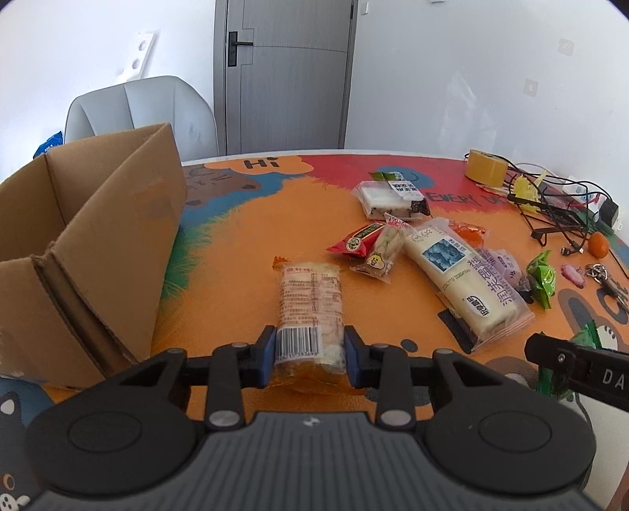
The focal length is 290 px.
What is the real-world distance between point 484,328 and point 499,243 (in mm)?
172

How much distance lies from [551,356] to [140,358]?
217mm

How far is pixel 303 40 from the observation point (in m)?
1.415

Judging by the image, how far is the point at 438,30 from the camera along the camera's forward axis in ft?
2.695

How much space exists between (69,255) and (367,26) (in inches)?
74.35

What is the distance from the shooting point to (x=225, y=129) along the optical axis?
164.2cm

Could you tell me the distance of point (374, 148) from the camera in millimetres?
1552

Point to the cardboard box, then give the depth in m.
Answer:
(90, 243), 0.091 m

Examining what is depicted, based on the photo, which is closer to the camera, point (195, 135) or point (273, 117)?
point (195, 135)

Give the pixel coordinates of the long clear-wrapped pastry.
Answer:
[310, 306]

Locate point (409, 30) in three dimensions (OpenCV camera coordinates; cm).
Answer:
(46.2, -109.1, 98.5)

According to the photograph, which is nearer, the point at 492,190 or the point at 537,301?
the point at 537,301

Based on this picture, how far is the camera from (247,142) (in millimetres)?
1742

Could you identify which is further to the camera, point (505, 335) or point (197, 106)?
point (197, 106)

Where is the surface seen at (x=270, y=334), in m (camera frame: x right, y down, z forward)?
(-0.018, 0.032, 0.129)

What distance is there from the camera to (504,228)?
32.0 centimetres

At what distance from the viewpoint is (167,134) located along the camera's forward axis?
0.660ft

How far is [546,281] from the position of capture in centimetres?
19.7

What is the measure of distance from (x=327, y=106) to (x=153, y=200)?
1874 mm
